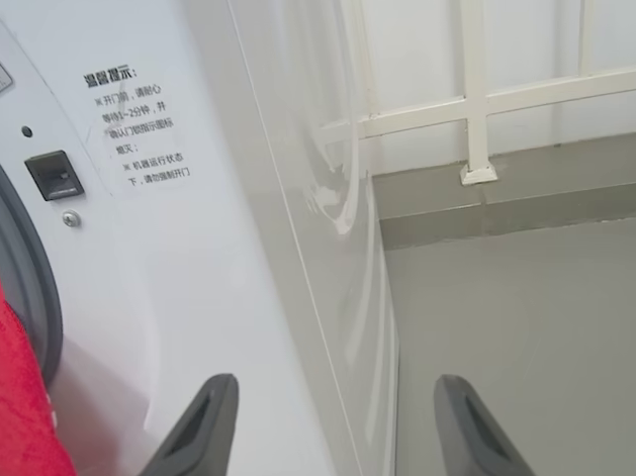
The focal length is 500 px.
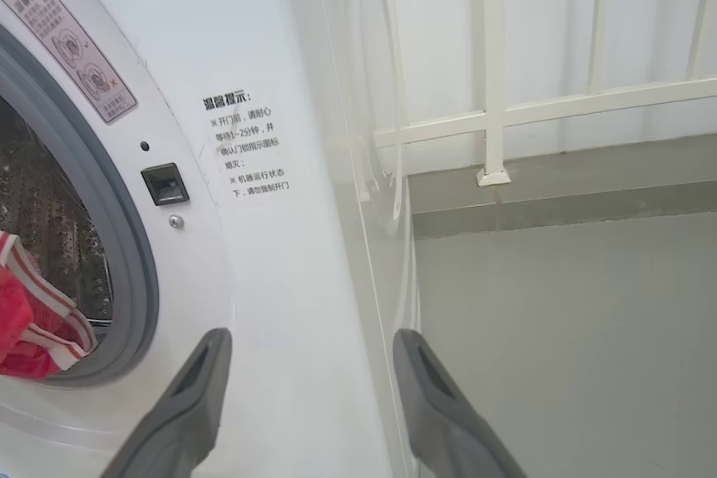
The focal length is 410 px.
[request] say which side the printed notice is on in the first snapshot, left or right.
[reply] Left
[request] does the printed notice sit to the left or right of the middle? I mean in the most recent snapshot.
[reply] Left
